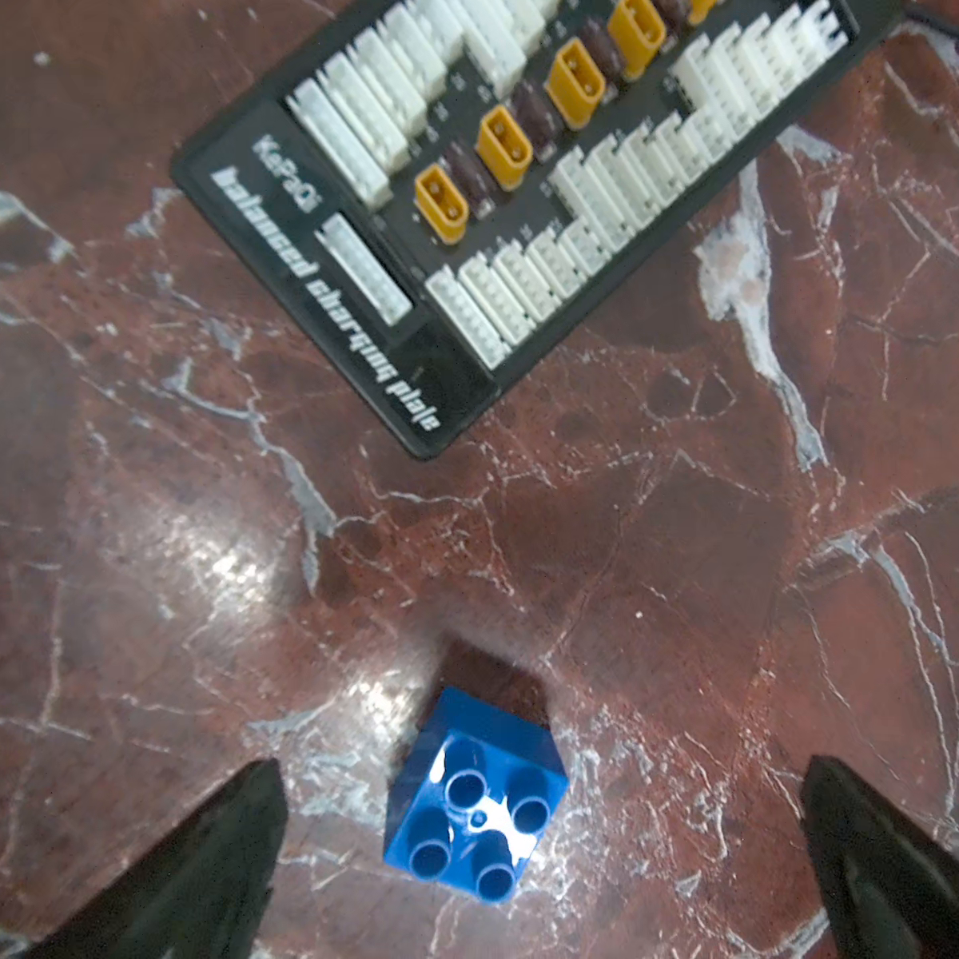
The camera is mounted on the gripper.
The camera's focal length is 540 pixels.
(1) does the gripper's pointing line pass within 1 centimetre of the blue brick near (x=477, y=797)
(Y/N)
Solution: N
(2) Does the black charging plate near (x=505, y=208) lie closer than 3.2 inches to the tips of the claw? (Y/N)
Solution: N
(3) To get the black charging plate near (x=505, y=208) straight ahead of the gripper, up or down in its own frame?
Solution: Up.
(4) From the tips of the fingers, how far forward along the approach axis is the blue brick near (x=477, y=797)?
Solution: 1.1 centimetres forward.
